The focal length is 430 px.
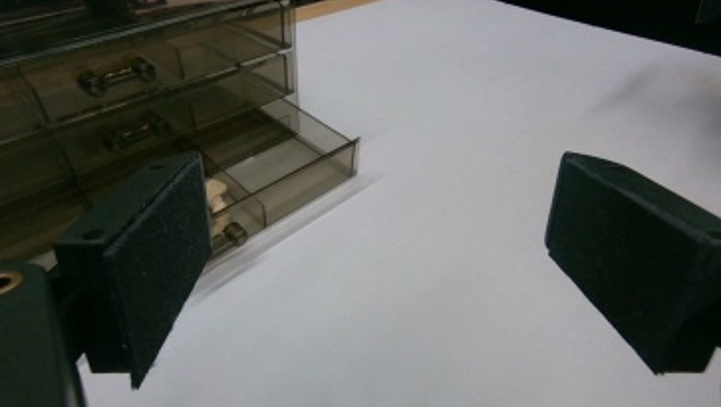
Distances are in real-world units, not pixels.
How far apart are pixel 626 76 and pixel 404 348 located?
0.420 m

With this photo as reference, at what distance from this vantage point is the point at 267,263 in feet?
0.792

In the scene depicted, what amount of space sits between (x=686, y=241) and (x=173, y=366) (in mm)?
195

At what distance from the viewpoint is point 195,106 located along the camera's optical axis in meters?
0.255

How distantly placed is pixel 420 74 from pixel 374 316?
0.298 m

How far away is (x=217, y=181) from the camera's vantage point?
0.278 m

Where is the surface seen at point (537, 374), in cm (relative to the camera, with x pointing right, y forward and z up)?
(7.9, 19.7, -7.7)

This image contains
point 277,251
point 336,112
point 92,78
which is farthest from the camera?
point 336,112

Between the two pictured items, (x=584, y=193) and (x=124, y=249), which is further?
(x=584, y=193)

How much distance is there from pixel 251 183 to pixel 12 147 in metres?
0.130

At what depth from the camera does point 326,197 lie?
287mm

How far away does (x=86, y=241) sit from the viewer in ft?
0.208

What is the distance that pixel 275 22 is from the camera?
26.5 cm

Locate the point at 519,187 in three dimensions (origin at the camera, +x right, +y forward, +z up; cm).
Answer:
(11.1, 30.4, 1.1)

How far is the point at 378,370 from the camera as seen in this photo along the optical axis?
19.6 cm

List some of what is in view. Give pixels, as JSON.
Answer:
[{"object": "open drawer", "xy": [294, 169]}]

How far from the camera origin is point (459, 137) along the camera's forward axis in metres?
0.352

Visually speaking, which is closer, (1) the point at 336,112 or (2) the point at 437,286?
(2) the point at 437,286
